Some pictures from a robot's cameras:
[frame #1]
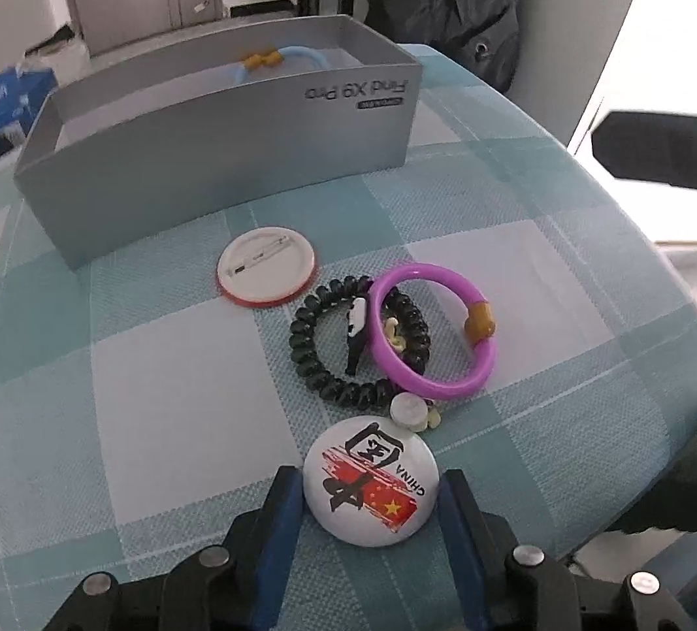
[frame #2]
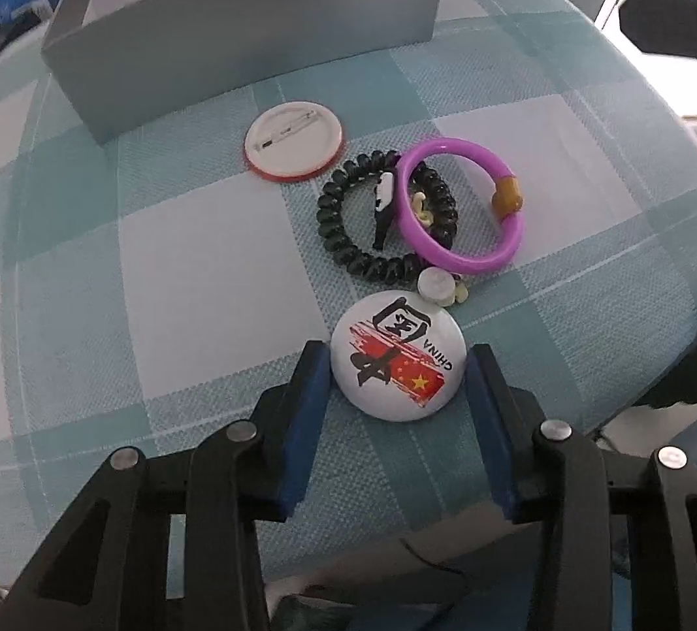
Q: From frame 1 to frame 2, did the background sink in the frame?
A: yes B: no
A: B
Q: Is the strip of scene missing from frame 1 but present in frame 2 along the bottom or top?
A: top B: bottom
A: B
